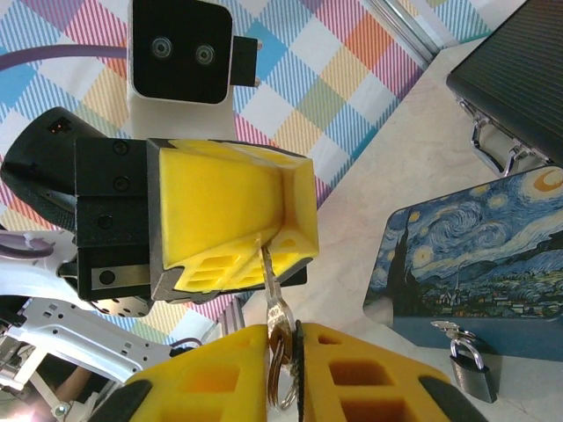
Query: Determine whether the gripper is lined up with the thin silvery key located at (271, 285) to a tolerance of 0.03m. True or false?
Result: True
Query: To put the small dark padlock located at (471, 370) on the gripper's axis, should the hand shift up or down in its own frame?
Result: Down
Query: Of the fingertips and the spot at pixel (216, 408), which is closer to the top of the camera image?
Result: The fingertips
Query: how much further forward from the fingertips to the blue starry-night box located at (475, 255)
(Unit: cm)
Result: 16.1cm
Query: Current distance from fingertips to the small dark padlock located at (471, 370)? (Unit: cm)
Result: 24.8cm
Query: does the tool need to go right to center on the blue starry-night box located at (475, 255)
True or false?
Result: True
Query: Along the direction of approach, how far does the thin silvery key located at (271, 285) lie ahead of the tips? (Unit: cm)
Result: 0.6cm
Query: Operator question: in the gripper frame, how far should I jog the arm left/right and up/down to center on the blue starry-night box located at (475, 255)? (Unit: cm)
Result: 15.4cm to the right, 7.8cm down
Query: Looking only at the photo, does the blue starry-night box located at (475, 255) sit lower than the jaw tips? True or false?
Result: False
